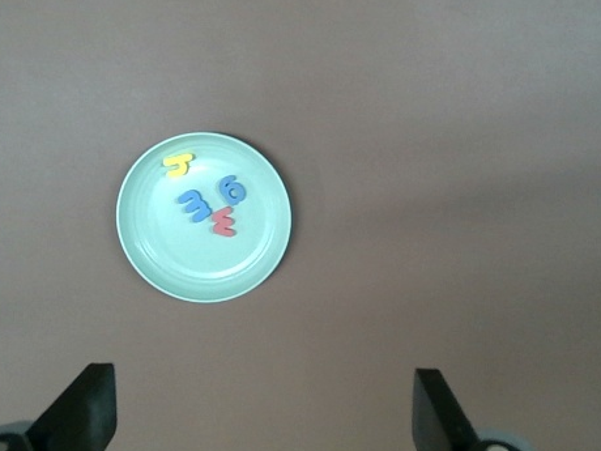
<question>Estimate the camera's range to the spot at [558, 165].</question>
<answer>618 millimetres</answer>
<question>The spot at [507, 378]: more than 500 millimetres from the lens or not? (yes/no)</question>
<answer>yes</answer>
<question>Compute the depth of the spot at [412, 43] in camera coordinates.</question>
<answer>578 millimetres</answer>
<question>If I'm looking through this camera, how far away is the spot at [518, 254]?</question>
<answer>638 millimetres</answer>
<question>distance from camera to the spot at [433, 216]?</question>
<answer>622 millimetres</answer>
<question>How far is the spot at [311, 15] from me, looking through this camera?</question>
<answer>565 millimetres</answer>
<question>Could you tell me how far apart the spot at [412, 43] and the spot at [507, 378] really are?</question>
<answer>445 millimetres</answer>
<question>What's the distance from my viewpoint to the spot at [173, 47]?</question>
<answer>564 millimetres</answer>
